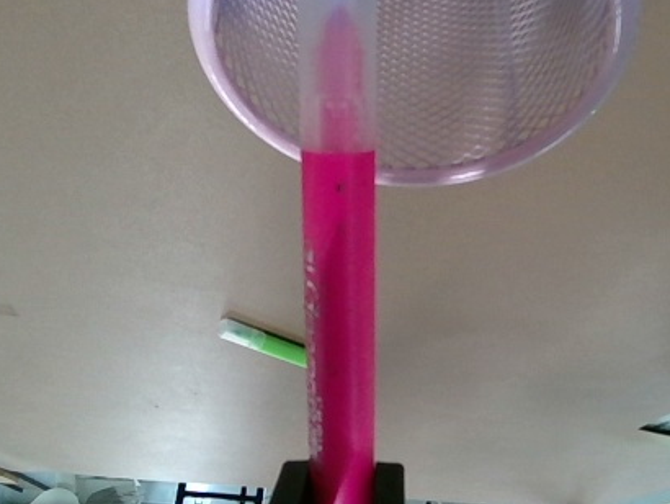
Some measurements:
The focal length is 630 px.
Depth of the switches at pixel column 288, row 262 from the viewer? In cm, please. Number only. Not in frame
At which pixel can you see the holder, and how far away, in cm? column 515, row 58, 15.6 centimetres
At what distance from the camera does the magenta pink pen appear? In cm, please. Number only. 12.5
